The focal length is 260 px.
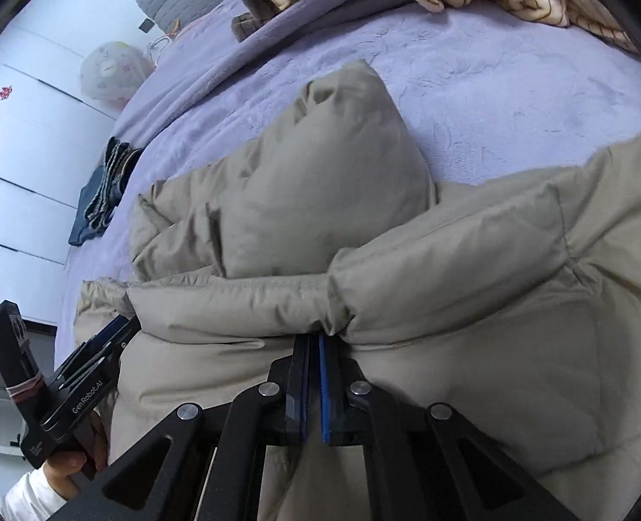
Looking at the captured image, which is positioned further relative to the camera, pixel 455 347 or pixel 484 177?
pixel 484 177

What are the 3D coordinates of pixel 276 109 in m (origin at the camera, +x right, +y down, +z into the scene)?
(-0.040, -0.140, 0.212)

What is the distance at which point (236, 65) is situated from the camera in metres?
0.27

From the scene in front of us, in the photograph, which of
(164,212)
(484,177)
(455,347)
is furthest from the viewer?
(164,212)

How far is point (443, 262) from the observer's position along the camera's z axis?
0.07 metres

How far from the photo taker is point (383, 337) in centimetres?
9.2

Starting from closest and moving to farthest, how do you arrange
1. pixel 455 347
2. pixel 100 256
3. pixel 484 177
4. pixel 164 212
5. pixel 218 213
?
pixel 455 347 → pixel 484 177 → pixel 218 213 → pixel 164 212 → pixel 100 256

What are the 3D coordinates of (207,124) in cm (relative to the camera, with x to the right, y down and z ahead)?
(-14.1, -17.4, 27.7)

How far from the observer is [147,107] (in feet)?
1.38

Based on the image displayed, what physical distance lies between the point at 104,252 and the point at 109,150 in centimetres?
26.7

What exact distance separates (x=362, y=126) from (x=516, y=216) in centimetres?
6.2

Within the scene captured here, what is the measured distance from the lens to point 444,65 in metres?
0.14

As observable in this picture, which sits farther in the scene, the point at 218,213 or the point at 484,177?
the point at 218,213

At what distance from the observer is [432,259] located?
0.251ft

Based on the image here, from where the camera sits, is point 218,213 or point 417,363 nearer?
point 417,363

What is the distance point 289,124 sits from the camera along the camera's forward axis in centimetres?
12.3

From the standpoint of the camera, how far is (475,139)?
0.384 ft

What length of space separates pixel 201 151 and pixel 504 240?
0.29m

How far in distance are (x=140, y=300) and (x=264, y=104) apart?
0.697 ft

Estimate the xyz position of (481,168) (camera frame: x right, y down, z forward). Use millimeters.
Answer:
(84, -49, 112)

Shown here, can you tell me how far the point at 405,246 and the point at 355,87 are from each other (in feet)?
0.21

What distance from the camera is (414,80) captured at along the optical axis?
5.88 inches

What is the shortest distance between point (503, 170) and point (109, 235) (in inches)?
20.70
